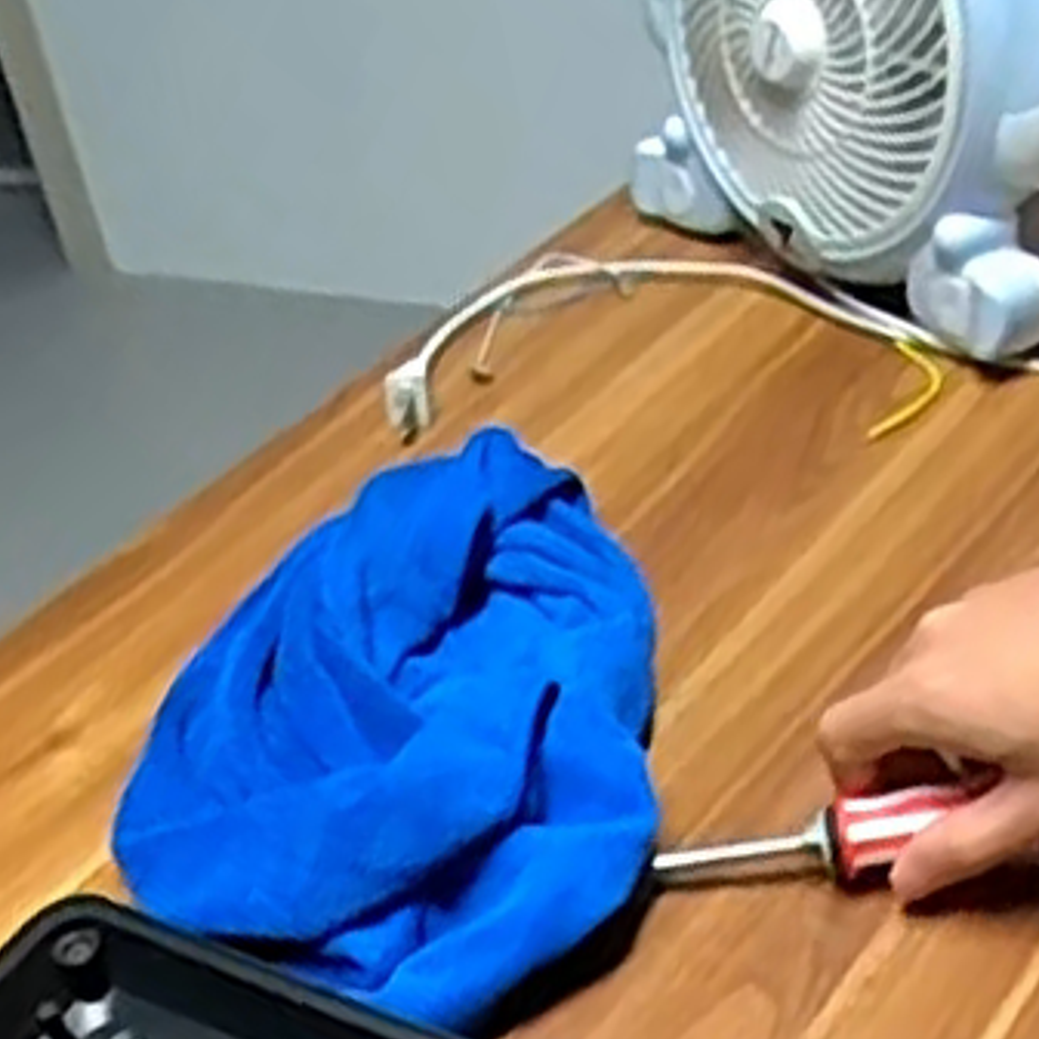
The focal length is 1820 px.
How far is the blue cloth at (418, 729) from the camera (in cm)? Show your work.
Endpoints: (471, 435), (471, 1034)
Physical size ≈ 20.2 cm
Apparent size = 1034 - 435 = 599 px
Depth = focal length * physical size / apparent size = 1820 * 20.2 / 599 = 61.4 cm
